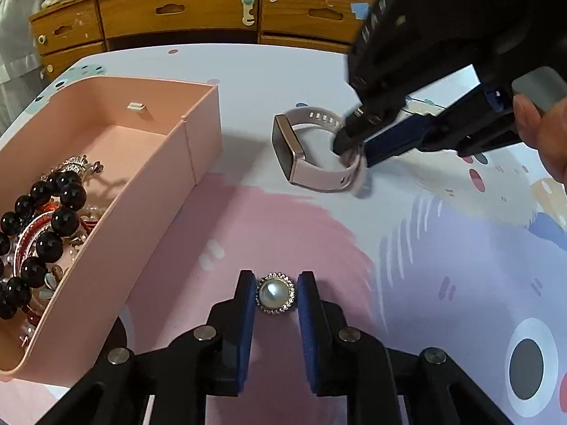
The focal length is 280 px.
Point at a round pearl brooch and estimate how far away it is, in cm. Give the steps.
Position in the image: (276, 293)
Edges: (275, 272), (275, 314)
Apparent size = 314 − 272 = 42 px
Real size ≈ 2.0 cm
Depth = focal length × real size / apparent size = 280 × 2.0 / 42 = 13.3 cm
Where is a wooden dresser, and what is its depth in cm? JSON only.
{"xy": [182, 10], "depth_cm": 59.2}
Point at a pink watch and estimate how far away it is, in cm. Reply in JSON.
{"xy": [289, 149], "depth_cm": 16.0}
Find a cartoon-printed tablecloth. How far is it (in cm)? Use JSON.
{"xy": [456, 257], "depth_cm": 14.3}
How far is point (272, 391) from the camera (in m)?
0.101
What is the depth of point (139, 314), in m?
0.117
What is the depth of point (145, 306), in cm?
12.0
